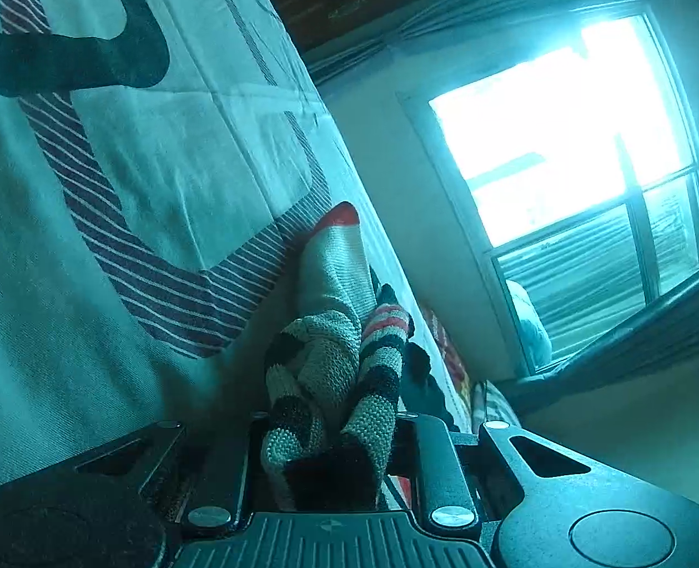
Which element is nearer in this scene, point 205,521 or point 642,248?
point 205,521

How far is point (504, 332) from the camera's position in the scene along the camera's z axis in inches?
81.01

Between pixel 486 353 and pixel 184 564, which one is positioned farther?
pixel 486 353

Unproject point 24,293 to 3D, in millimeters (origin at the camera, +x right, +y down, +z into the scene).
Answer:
(-67, 1, 66)

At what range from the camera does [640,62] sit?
148.9cm

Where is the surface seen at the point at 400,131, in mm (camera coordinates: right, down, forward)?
(228, -681, 1749)

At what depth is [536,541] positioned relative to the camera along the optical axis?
0.052 meters

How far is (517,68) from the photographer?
1.659 meters

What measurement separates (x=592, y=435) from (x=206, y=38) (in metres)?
2.557

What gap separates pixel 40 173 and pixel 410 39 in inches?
68.07

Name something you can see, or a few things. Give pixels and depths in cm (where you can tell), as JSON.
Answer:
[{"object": "striped knit garment", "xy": [337, 357]}, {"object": "patterned bedsheet", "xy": [54, 258], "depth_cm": 7.7}]

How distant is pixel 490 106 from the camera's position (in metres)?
1.767

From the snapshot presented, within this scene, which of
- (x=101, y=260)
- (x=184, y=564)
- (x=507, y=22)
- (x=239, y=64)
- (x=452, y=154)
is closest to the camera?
(x=184, y=564)

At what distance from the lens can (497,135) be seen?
1817 mm

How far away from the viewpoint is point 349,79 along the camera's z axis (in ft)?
5.214

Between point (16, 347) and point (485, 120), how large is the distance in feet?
6.692

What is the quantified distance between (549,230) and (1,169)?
2144 millimetres

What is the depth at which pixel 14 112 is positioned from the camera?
0.229ft
